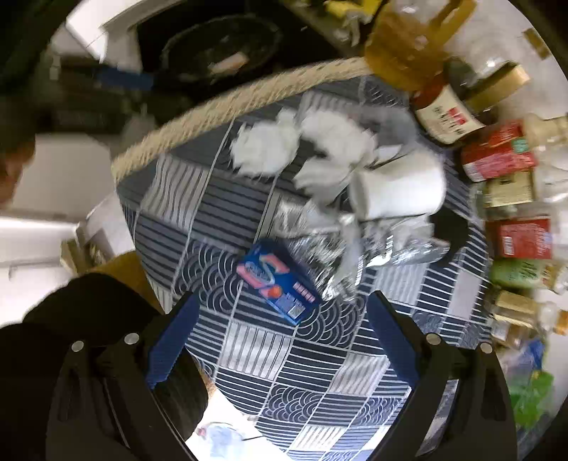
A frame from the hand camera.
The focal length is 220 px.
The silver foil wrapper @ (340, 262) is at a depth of 0.19 m.
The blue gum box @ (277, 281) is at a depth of 0.22 m.
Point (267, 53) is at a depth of 0.31 m.
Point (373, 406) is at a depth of 0.24 m.
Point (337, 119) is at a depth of 0.21 m.
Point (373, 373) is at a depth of 0.24 m.
